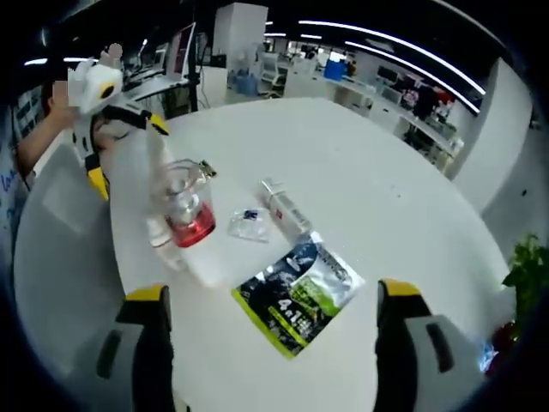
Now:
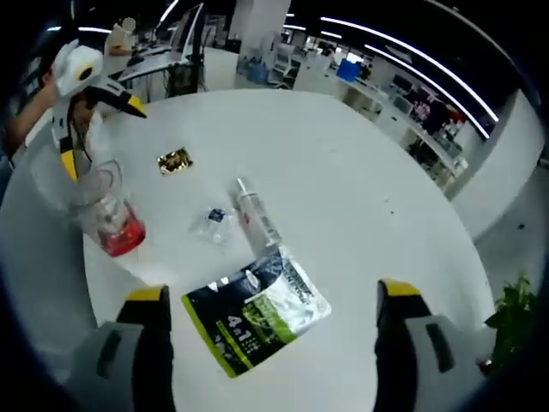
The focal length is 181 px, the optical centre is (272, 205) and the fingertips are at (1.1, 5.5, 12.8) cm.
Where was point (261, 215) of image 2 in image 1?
[292, 209]
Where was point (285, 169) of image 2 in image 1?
[300, 169]
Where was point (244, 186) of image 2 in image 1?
[270, 187]
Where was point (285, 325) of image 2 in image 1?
[328, 300]
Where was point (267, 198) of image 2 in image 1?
[290, 196]
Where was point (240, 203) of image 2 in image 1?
[270, 202]
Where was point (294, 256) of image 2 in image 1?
[324, 240]
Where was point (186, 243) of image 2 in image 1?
[227, 242]
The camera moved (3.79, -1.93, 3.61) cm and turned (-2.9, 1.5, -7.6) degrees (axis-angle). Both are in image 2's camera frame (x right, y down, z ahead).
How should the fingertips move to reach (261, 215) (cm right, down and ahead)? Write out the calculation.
Same point in image 1: (292, 209)
Lens distortion: small
Corrected for the turn = (292, 209) rotated by (2.9, -1.5, 7.6) degrees = (287, 202)
Parallax in x = 287 - 261 = 26 px
Pixels from centre = 287 - 272 = 15 px
Depth = (focal length * move right - pixels from centre * move ahead) / parallax = (181 * 3.79 - 15 * 3.61) / 26 = (685.99 - 54.15) / 26 = 631.84 / 26 = 24.3 cm
Right of the camera = (x - centre x) * depth / focal length = (261 - 272) * 24.3 / 181 = -1.5 cm
Down from the camera = (y - centre y) * depth / focal length = (215 - 205) * 24.3 / 181 = 1.3 cm
From the fingertips = (right, down, depth) - fingertips = (-1.5, 1.3, 24.3) - (1.1, 5.5, 12.8) = (-2.6, -4.2, 11.5) cm
Between the fingers? no
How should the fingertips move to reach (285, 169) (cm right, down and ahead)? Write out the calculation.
Same point in image 1: (300, 169)
Lens distortion: small
Corrected for the turn = (300, 169) rotated by (2.9, -1.5, 7.6) degrees = (301, 163)
Parallax in x = 301 - 285 = 16 px
Pixels from centre = 301 - 272 = 29 px
Depth = (focal length * move right - pixels from centre * move ahead) / parallax = (181 * 3.79 - 29 * 3.61) / 16 = (685.99 - 104.69) / 16 = 581.3 / 16 = 36.3 cm
Right of the camera = (x - centre x) * depth / focal length = (285 - 272) * 36.3 / 181 = 2.6 cm
Down from the camera = (y - centre y) * depth / focal length = (169 - 205) * 36.3 / 181 = -7.2 cm
From the fingertips = (right, down, depth) - fingertips = (2.6, -7.2, 36.3) - (1.1, 5.5, 12.8) = (1.5, -12.7, 23.5) cm
Between the fingers? no
